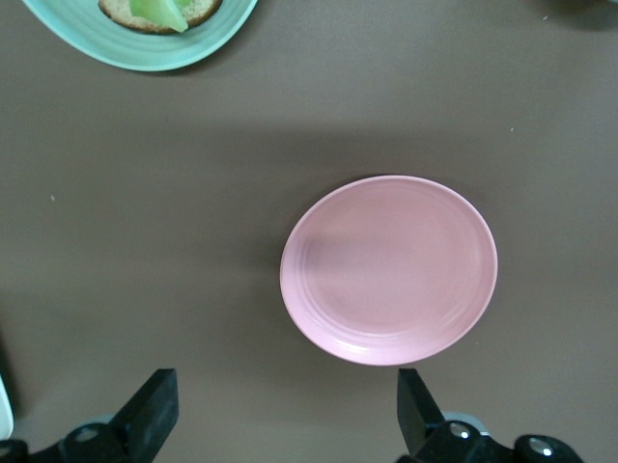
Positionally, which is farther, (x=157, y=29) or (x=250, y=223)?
(x=250, y=223)

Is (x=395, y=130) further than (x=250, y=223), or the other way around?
(x=250, y=223)

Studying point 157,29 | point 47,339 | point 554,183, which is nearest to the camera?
point 157,29

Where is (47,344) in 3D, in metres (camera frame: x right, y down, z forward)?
(-0.297, 0.123, 0.417)

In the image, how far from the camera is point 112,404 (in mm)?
449

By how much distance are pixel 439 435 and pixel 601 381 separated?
1.426 feet

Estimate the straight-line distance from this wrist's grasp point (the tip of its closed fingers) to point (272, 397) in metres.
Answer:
0.30

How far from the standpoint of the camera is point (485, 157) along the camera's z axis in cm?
32.3

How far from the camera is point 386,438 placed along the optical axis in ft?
1.50

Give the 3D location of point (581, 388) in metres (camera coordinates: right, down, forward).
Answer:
(0.303, 0.172, 0.417)

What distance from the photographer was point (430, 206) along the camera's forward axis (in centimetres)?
33.3

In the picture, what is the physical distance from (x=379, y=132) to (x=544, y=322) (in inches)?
10.45

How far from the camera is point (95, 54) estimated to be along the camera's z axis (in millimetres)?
279

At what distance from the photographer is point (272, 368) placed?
42.1 cm

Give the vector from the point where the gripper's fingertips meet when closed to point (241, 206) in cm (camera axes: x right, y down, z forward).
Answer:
(-5.5, -8.9, 18.3)

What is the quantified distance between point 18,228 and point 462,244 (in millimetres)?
425

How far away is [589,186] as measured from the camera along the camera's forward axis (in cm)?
32.9

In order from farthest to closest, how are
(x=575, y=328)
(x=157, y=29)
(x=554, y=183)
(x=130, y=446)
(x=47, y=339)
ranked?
(x=47, y=339) → (x=575, y=328) → (x=554, y=183) → (x=157, y=29) → (x=130, y=446)

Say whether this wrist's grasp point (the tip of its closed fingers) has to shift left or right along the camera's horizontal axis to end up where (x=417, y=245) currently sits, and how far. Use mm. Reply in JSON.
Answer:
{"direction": "right", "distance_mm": 110}

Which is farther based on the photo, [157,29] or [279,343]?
[279,343]

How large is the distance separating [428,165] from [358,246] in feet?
0.32

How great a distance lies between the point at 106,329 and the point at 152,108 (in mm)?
246

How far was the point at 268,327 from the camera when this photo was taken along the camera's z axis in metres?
0.40

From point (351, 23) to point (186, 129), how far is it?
159 mm

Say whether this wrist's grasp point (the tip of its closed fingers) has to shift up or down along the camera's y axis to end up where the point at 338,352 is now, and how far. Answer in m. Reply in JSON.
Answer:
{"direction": "down", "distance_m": 0.056}

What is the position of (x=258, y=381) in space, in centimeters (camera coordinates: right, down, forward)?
(-6.2, 16.7, 42.8)

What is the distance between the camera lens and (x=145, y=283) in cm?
38.2
